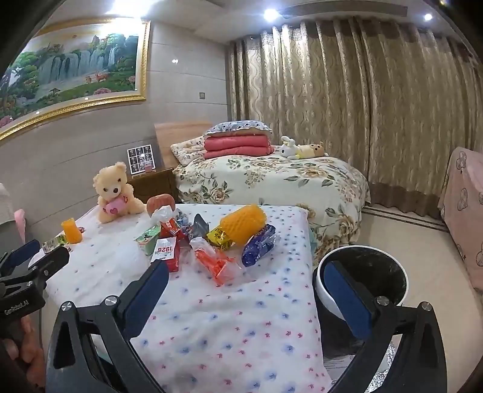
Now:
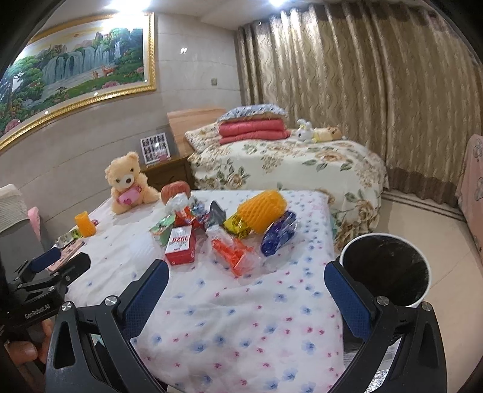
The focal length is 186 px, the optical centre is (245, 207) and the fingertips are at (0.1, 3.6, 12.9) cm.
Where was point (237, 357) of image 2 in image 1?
[220, 359]
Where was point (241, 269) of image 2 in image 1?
[223, 278]
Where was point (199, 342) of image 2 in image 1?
[185, 345]
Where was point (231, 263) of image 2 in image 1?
[214, 272]
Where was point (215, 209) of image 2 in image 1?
[199, 222]
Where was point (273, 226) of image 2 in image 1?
[254, 239]
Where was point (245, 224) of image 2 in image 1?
[227, 237]
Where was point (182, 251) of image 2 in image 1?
[167, 260]
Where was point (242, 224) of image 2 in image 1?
[224, 236]
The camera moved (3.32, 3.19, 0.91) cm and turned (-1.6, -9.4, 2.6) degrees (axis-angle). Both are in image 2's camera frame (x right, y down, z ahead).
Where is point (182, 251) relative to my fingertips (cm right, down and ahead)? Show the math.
Same point in image 1: (167, 260)
Lens distortion: too large to triangulate
Depth ≈ 30.6 cm
Right of the camera ≈ -11.0 cm
Down from the camera ≈ 7.6 cm
Offset = (right, down, depth) - fingertips = (-11.0, 7.6, 30.6) - (0.1, 3.6, 12.9) = (-11.1, 4.0, 17.7) cm
Is that point where the fingertips would close? no
